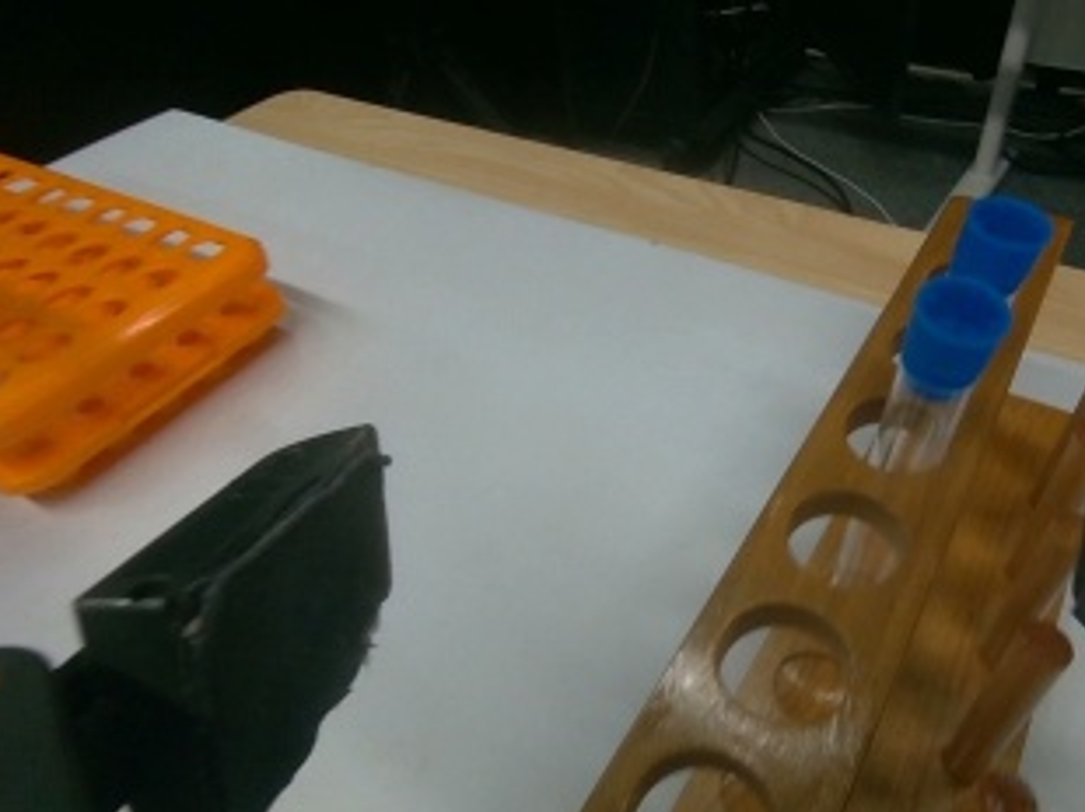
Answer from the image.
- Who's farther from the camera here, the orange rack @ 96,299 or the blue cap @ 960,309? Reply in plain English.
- Measured from the camera, the farther of the orange rack @ 96,299 and the blue cap @ 960,309 is the orange rack.
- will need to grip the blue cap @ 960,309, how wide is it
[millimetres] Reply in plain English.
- For the blue cap @ 960,309, the width is 14 mm.
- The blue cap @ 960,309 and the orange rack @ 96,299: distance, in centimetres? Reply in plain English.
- The straight-line distance between the blue cap @ 960,309 and the orange rack @ 96,299 is 30.9 cm.
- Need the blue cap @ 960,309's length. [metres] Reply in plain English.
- The physical length of the blue cap @ 960,309 comes to roughly 0.022 m.
